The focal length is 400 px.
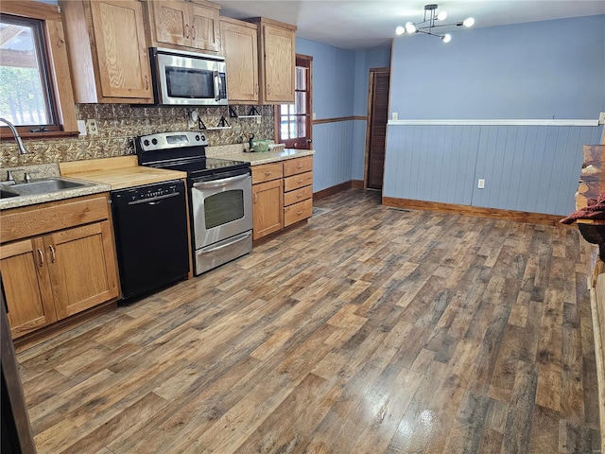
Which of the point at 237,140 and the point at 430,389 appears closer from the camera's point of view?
the point at 430,389

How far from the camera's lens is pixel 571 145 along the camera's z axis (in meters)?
4.41

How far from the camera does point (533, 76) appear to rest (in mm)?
4469

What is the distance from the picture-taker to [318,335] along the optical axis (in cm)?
245

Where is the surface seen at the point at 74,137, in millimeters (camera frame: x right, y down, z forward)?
(-1641, -642, 2842)

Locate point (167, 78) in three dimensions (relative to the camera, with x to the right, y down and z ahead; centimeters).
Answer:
(-105, -116, 307)

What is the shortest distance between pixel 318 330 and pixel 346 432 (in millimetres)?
830

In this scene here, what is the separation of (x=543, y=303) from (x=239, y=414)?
227 cm

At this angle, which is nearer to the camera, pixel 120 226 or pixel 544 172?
pixel 120 226

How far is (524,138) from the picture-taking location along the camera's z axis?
4621 millimetres

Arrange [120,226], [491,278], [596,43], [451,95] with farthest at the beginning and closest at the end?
[451,95] → [596,43] → [491,278] → [120,226]

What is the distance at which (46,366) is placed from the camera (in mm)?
2143

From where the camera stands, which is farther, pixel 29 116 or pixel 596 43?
pixel 596 43

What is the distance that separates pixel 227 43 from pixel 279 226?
1.84 meters

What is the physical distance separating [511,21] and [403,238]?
264cm

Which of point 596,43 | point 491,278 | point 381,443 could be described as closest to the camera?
point 381,443

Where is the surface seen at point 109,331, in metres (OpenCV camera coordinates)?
(-1.22, 0.66, 2.48)

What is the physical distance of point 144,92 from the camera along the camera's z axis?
9.78 ft

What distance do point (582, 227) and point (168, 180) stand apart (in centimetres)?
248

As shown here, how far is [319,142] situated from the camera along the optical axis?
19.2 ft

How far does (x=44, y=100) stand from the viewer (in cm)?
271

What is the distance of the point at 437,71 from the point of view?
4.98 meters

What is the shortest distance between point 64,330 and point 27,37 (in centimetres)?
191
